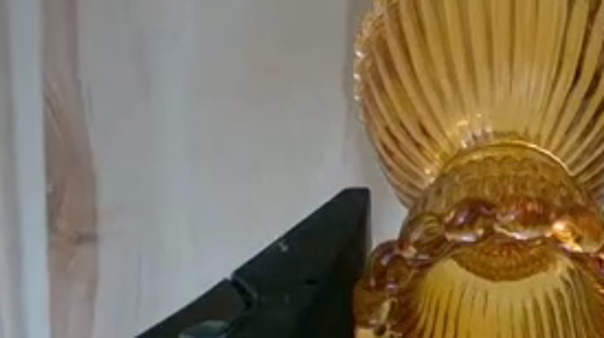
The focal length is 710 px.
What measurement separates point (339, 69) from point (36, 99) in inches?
3.75

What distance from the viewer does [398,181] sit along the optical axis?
0.136 meters

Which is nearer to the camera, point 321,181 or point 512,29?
point 512,29

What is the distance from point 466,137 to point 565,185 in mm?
33

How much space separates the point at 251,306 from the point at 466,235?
0.093 ft

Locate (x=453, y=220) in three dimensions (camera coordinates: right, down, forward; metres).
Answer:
(0.019, 0.006, 0.087)

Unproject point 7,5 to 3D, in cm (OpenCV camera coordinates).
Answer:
(-8.8, -5.1, 23.2)

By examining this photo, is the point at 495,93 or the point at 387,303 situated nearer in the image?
the point at 387,303

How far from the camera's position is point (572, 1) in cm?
13.5

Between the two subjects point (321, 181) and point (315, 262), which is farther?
point (321, 181)

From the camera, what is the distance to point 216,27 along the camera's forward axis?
233 millimetres

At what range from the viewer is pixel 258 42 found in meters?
0.234

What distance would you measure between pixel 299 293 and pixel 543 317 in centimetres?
4.1

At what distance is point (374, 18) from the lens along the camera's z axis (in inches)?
6.12

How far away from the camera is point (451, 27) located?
138mm

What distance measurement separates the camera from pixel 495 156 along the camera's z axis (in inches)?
4.30

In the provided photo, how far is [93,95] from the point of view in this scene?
239mm
